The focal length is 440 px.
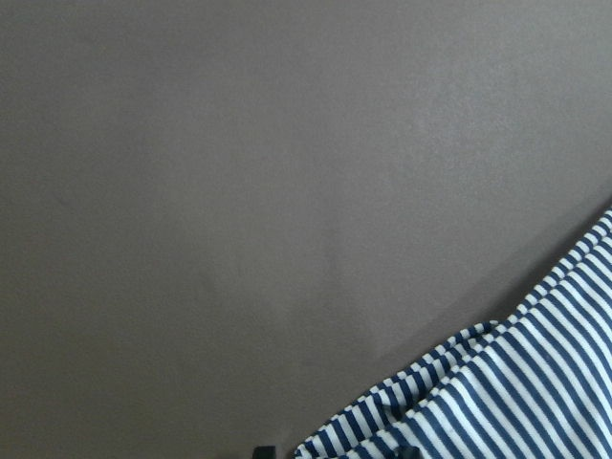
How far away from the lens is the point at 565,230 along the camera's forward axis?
0.206m

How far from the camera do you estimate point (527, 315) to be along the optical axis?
0.588ft

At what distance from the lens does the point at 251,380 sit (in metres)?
0.170

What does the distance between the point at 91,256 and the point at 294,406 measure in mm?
95

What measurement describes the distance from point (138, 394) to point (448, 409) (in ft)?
0.374

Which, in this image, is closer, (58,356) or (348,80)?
(58,356)

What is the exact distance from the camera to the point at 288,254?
180mm

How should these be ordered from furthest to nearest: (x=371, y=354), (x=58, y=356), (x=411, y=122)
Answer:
(x=411, y=122) > (x=371, y=354) > (x=58, y=356)

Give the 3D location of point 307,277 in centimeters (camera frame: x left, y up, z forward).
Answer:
(0.0, -1.9, 18.0)

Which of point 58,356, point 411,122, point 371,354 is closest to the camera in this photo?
point 58,356

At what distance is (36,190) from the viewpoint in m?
0.166

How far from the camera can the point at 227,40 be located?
0.624 feet

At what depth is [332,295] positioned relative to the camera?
0.181 metres

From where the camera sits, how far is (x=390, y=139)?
0.646ft

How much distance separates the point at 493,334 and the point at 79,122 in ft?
0.600

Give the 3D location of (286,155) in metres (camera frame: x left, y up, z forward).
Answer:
(0.008, 0.032, 0.187)

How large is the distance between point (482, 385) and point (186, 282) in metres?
0.119

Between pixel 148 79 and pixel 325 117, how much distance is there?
7.4 cm

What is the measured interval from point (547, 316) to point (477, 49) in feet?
0.418

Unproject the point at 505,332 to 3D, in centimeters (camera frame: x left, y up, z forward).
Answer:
(-7.9, -4.0, 17.6)

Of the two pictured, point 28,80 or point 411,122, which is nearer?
point 28,80

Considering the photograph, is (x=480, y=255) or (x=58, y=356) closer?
(x=58, y=356)

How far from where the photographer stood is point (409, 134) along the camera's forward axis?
199 millimetres
